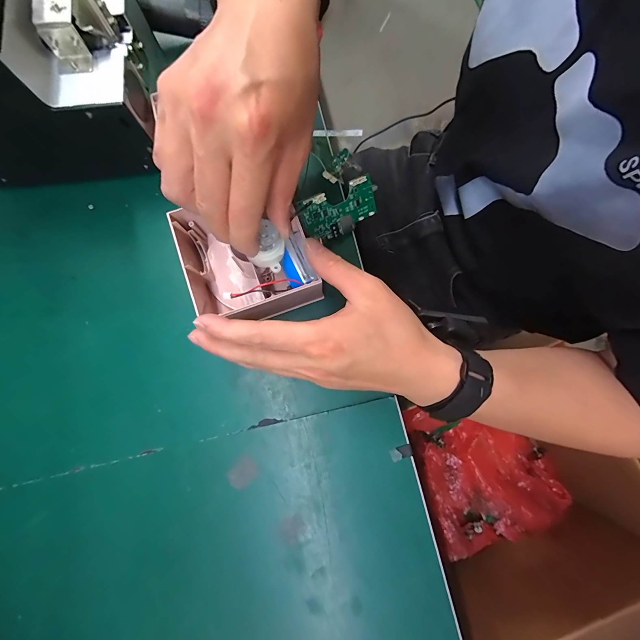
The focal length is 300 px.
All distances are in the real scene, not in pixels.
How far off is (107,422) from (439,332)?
29.2 centimetres

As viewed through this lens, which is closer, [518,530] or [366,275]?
[366,275]

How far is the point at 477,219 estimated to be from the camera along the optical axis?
0.319 meters

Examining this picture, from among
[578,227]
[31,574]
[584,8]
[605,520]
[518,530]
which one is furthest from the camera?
[518,530]

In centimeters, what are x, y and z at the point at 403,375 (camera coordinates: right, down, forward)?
(5.7, 3.9, 20.7)

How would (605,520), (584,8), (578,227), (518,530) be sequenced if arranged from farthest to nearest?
1. (518,530)
2. (605,520)
3. (578,227)
4. (584,8)

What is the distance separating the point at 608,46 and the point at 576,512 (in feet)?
3.398

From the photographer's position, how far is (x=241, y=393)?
265mm

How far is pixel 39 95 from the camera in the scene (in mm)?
219

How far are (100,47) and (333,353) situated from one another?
0.302 meters

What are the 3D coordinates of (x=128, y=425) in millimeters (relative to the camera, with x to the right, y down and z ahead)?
(-166, 92, 260)

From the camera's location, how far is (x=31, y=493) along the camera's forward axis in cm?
25.2

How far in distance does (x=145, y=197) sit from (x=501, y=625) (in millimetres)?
987

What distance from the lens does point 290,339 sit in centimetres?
19.8

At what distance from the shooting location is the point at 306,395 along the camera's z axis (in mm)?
265

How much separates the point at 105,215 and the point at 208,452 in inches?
9.88

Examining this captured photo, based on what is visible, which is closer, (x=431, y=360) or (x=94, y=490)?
(x=431, y=360)

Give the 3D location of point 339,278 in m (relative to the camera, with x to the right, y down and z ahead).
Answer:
(0.014, -0.030, 0.214)

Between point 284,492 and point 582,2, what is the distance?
378 mm

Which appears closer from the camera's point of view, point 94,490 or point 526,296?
point 94,490

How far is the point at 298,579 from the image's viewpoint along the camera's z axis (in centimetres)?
23.7

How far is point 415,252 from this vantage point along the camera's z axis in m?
0.425

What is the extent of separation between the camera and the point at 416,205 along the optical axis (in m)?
0.421
